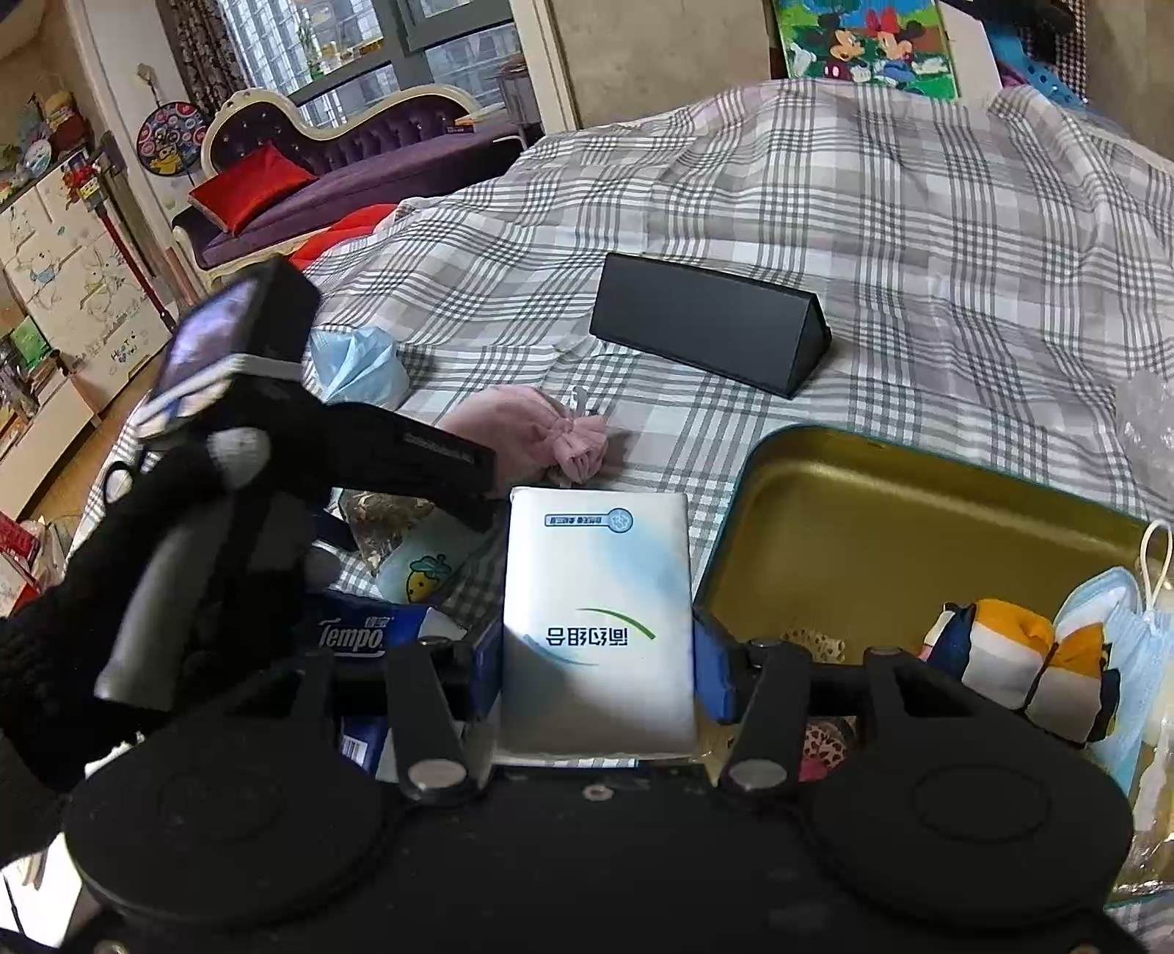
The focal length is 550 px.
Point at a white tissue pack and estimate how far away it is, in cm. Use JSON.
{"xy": [596, 677], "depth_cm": 11.7}
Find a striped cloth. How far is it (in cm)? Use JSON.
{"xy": [988, 266], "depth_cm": 38.8}
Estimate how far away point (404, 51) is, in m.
1.507
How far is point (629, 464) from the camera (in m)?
0.320
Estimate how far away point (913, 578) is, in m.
0.234
